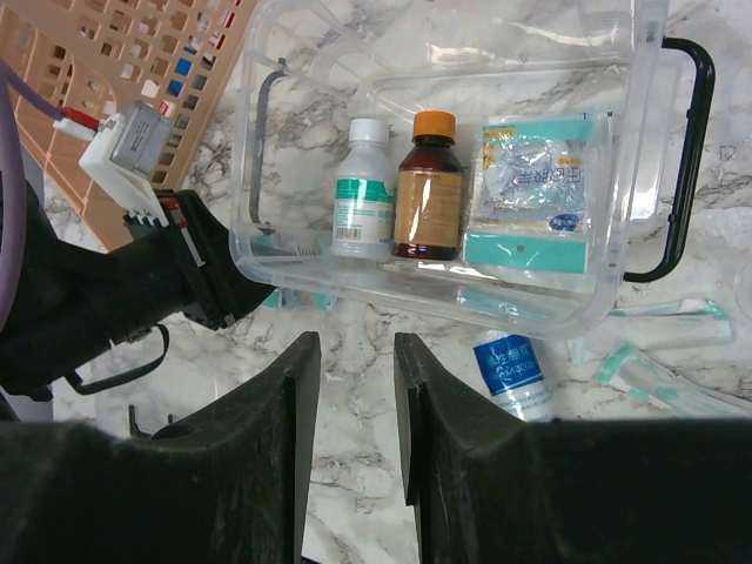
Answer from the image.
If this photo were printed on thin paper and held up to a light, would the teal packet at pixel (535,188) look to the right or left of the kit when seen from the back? left
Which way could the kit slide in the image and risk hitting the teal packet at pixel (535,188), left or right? right
